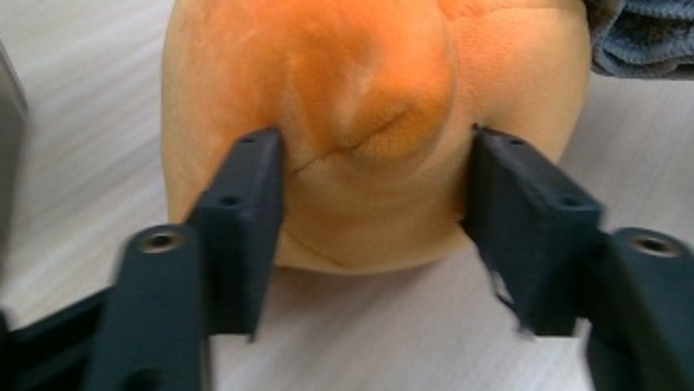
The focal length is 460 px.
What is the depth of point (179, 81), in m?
0.111
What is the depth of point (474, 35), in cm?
10.5
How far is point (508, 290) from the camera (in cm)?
8.2
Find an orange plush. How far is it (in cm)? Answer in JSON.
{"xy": [378, 22], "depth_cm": 8.6}
